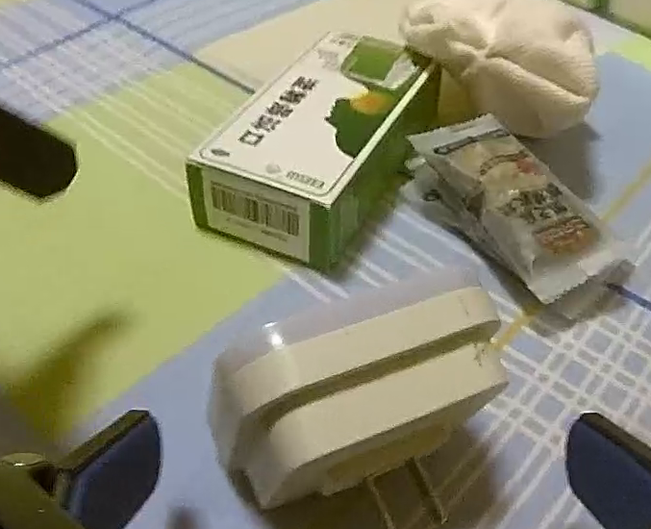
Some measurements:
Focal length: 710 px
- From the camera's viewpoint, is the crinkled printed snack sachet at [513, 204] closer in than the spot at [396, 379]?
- Nope.
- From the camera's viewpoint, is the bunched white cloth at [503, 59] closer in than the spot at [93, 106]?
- Yep.
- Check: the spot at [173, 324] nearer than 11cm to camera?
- Nope.
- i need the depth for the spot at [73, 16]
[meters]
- 0.39m.
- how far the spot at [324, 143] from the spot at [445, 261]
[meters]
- 0.06m.
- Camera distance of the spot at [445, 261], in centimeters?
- 25cm.
